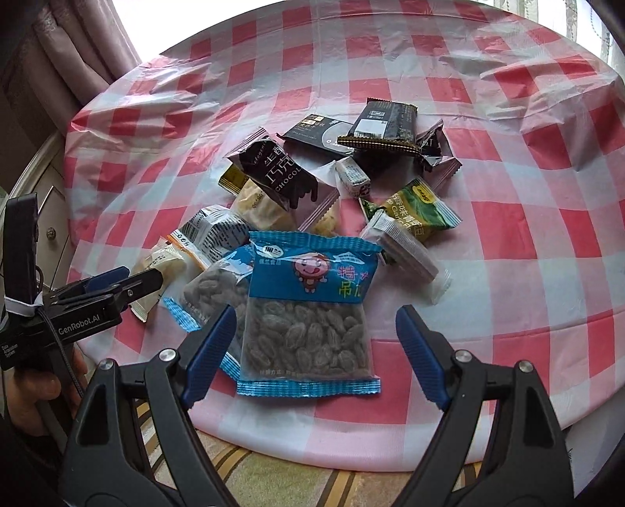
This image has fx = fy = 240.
**please estimate depth for the spot at pixel column 439, row 316
Roughly is fine. Reply in plain English.**
0.13 meters from the camera.

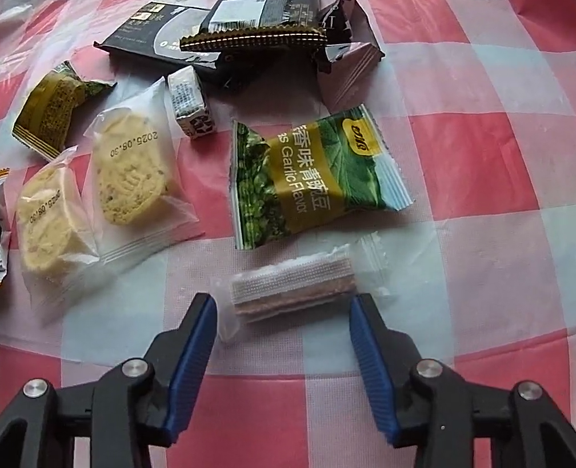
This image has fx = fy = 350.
**please estimate depth for the spot at pixel column 393, row 416
Roughly is fine. Reply in plain English.**
0.07 meters from the camera.

